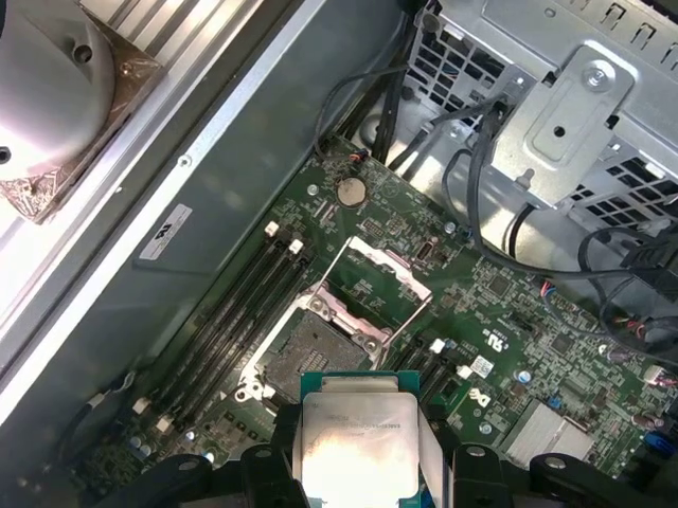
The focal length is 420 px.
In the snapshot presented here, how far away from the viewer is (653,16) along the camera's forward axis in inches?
8.66

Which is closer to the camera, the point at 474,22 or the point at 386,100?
the point at 474,22

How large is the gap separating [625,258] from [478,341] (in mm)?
103

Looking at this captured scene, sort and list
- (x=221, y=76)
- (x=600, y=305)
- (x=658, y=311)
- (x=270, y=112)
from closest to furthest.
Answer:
1. (x=221, y=76)
2. (x=270, y=112)
3. (x=658, y=311)
4. (x=600, y=305)

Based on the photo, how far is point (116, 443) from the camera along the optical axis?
29.0 cm

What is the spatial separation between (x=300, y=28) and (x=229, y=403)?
0.785ft

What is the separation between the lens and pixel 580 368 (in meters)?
0.29

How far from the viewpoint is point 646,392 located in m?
0.29

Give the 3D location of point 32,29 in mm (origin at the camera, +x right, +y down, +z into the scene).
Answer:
(-187, -142, 256)

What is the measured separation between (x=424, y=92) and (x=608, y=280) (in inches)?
7.34

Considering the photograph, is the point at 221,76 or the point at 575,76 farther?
the point at 575,76

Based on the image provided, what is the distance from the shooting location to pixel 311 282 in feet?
0.97

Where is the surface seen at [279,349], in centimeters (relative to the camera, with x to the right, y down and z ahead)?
(-4.0, 6.3, 29.2)

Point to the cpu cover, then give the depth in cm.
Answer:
(394, 270), 29.4 cm

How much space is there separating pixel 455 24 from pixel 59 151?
0.28 m

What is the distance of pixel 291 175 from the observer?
11.76 inches

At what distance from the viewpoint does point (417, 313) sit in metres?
0.29

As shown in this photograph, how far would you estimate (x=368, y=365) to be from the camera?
0.951 ft
